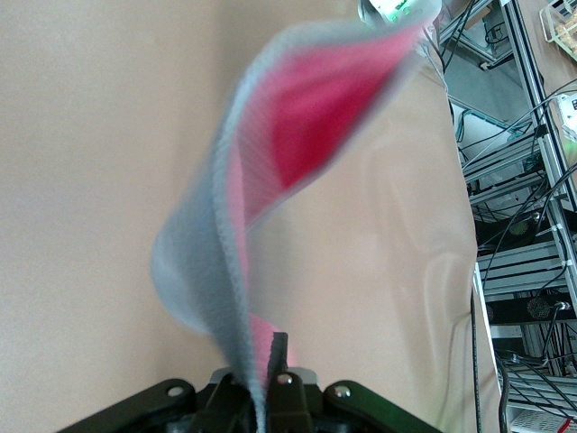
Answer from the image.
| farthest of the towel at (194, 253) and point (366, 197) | point (366, 197) |
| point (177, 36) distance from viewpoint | 512 millimetres |
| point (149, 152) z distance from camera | 437 millimetres |
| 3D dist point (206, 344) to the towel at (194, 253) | 291 millimetres |
